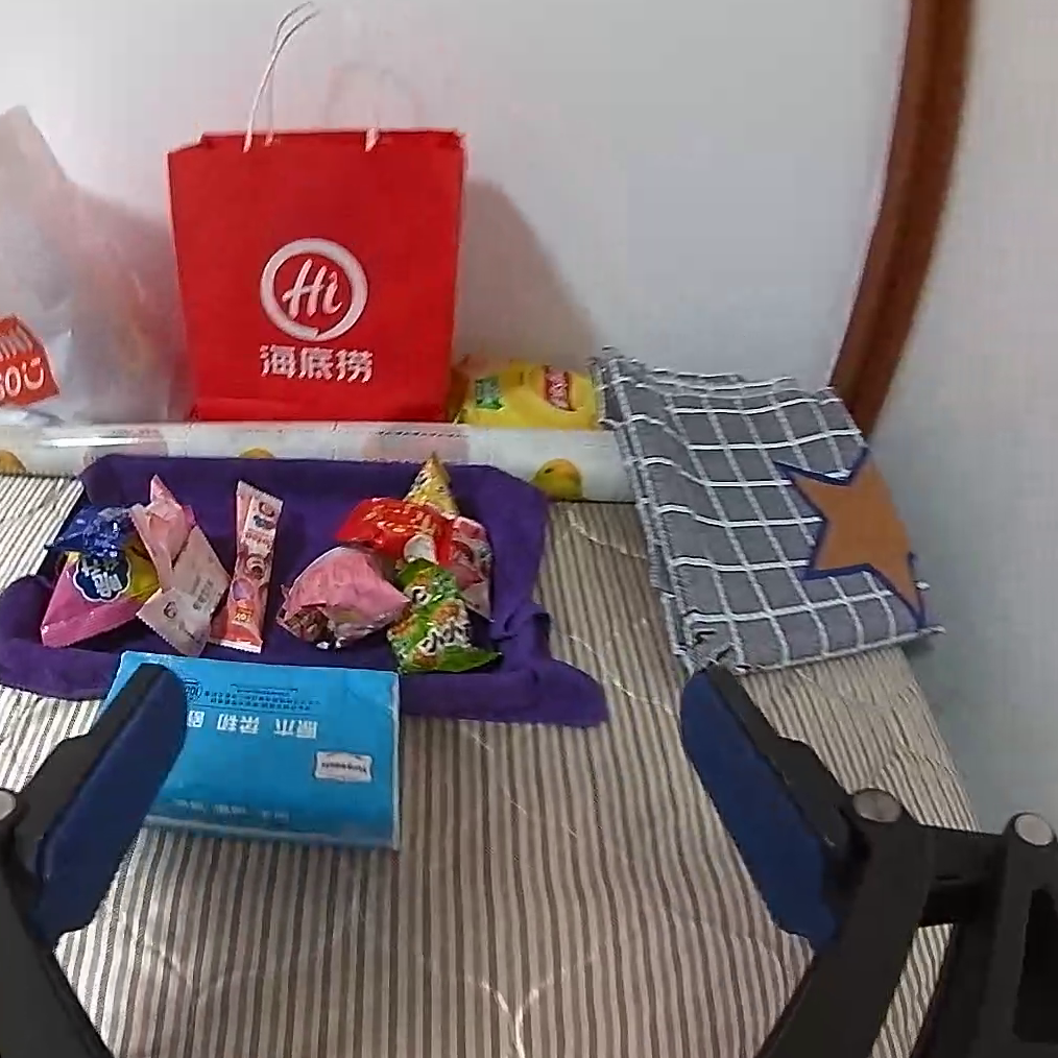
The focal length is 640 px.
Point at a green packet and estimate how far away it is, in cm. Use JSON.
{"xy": [429, 638], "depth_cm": 36.1}
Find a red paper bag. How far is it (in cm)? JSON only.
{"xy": [318, 247], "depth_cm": 45.9}
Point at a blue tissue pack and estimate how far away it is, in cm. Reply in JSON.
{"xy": [289, 751], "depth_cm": 28.0}
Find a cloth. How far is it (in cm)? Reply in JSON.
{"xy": [718, 454], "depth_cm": 52.4}
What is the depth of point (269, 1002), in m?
0.225
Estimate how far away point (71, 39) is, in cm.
42.4
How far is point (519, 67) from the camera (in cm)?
47.3
